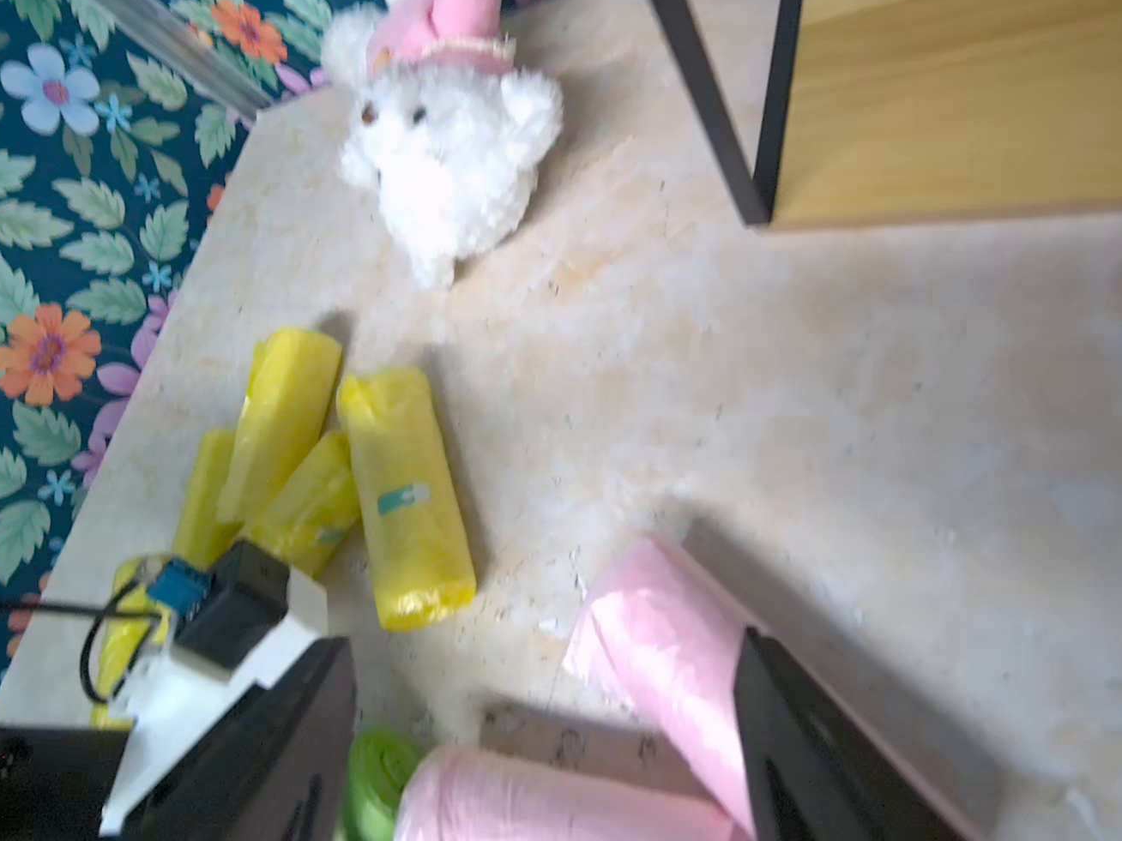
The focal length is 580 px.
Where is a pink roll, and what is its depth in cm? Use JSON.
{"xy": [491, 813], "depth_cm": 21.9}
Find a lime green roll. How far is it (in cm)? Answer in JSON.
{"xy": [389, 755], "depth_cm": 27.7}
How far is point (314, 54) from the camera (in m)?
0.691
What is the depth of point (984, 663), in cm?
19.5
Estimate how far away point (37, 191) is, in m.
0.632
